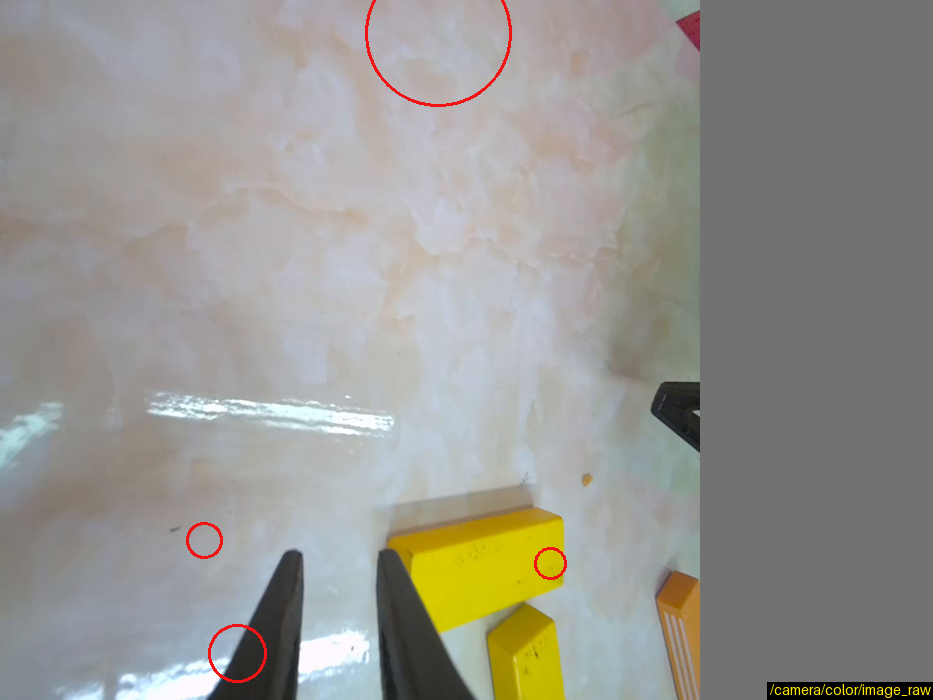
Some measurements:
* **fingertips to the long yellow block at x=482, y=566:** 8.7 centimetres
